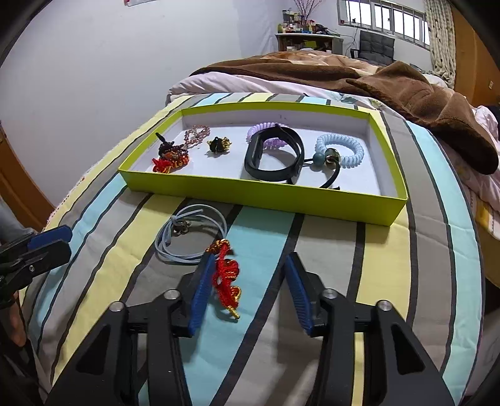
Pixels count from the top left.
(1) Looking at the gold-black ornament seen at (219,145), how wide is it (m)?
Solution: 0.025 m
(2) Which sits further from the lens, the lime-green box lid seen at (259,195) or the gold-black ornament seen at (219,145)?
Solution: the gold-black ornament
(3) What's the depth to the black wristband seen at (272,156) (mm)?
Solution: 196 mm
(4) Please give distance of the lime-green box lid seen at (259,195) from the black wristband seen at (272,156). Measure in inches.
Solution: 2.8 in
